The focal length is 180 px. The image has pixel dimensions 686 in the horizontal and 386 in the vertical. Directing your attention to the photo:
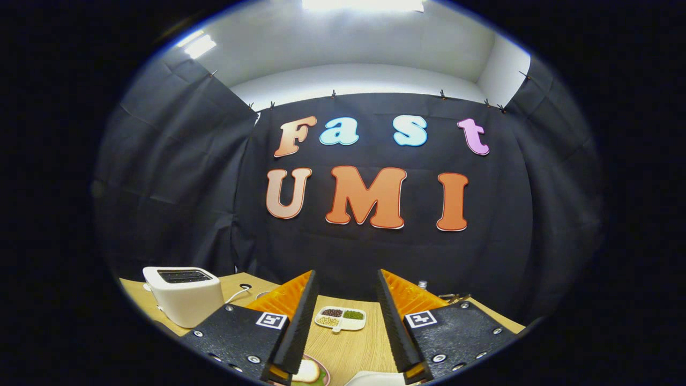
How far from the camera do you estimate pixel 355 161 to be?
893mm

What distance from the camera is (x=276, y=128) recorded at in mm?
1157

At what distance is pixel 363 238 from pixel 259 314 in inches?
28.04

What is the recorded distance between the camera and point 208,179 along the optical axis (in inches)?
32.10

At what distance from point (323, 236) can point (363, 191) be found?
0.306 meters

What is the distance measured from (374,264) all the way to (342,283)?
0.582 ft

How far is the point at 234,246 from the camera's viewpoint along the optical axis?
899 millimetres

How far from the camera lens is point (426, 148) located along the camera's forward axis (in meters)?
0.840

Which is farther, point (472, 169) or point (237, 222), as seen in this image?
point (237, 222)

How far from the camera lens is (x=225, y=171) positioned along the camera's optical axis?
0.953 meters

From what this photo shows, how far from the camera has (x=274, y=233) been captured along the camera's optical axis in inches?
35.06

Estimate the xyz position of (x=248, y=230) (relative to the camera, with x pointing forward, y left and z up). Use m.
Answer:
(0.932, 0.607, -0.215)

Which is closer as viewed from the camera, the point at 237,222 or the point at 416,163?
the point at 416,163

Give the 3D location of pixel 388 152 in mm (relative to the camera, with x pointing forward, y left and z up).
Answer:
(874, -211, 284)

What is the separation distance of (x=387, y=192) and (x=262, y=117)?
1322mm

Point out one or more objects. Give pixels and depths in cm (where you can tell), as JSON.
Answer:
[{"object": "pale wooden table", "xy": [348, 348]}, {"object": "white cord", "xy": [236, 294]}, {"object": "white tray", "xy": [375, 379]}, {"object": "small white divided dish", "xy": [341, 318], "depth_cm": 42.1}, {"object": "plate", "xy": [323, 374]}, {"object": "white toaster", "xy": [183, 295]}]

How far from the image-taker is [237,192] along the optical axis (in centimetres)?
102.7

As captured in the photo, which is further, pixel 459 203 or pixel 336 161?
pixel 336 161
